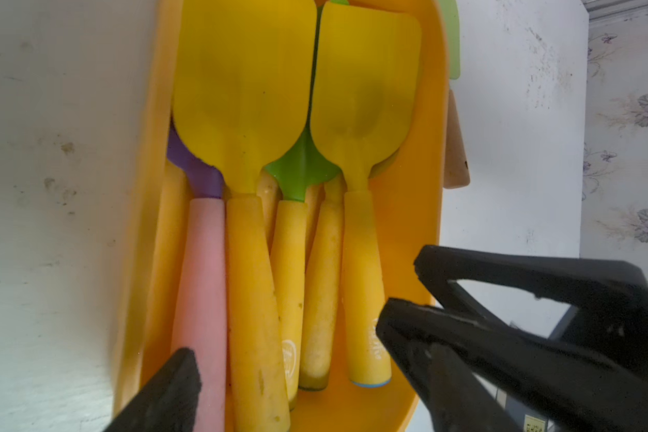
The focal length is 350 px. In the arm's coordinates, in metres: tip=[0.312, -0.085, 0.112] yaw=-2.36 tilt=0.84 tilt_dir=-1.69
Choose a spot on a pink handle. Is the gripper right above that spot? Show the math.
Pink handle: pixel (202, 292)
Going straight down, the gripper lands at: (203, 290)
Gap right in the image ~ -0.001 m
Gap up in the image ~ -0.001 m
Image right, in the arm's axes = (cos(yaw), sin(yaw)) = (cos(-2.36), sin(-2.36)) = (-0.710, -0.704)
Image up, in the arm's axes = (-sin(yaw), cos(yaw)) = (0.704, -0.710)
Move = gap right * image right + gap up * image up = -0.001 * (-0.710, -0.704) + (-0.001) * (0.704, -0.710) = (0.000, 0.001) m
New position = tip + move = (0.312, -0.085) + (0.000, 0.001) = (0.312, -0.084) m
Length of the move = sqrt(0.000**2 + 0.001**2) = 0.001 m
Lined up (within 0.02 m)? 0.001 < 0.02, so yes
